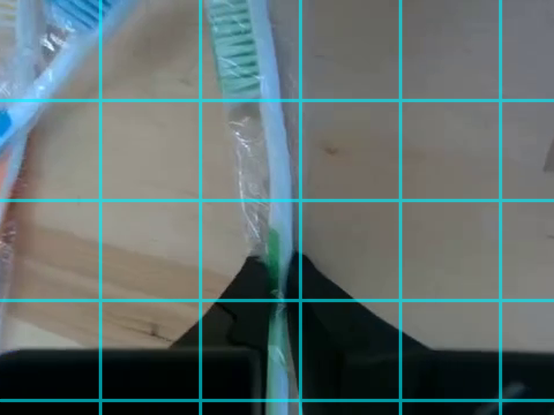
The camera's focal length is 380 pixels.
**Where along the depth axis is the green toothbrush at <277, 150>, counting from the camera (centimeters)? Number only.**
9.5

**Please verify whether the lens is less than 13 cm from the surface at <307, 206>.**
yes

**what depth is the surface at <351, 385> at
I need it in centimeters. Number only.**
5.6

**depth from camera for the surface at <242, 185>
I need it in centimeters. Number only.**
9.7

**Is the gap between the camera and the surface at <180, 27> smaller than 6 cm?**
no

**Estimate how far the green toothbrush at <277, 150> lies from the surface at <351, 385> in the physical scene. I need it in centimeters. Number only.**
5.8

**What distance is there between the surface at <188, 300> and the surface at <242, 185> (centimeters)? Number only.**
3.7

